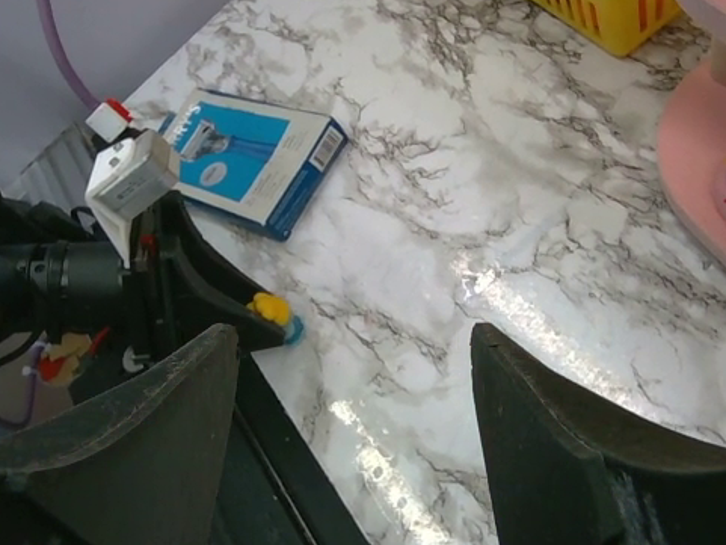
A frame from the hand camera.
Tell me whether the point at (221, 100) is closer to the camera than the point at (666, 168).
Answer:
no
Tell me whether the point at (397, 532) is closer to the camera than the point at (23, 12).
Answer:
yes
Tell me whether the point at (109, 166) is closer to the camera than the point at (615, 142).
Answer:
yes
